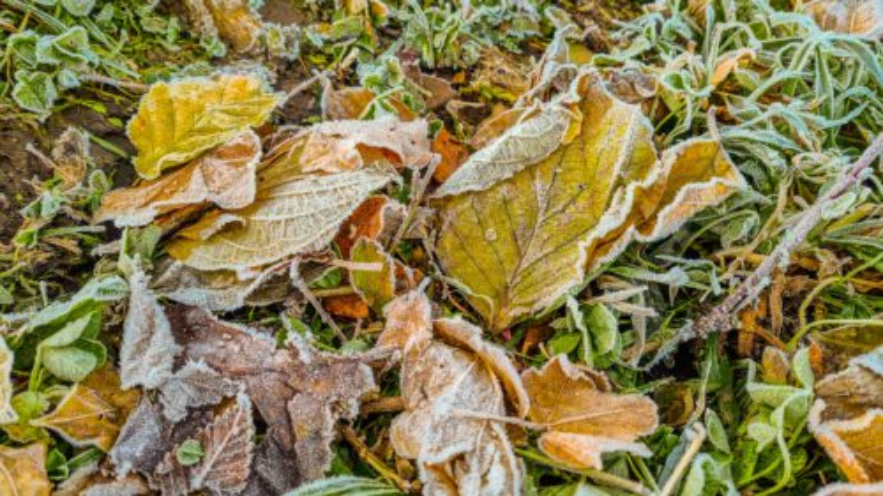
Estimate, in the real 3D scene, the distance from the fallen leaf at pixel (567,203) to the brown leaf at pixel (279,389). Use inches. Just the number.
4.9
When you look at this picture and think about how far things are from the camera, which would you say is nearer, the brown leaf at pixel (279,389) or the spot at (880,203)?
brown leaf at pixel (279,389)
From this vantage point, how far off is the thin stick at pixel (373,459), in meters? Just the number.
0.412
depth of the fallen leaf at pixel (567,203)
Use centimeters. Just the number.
45.6
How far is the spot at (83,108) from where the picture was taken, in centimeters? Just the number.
47.6
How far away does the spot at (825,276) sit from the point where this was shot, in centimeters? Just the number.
46.2
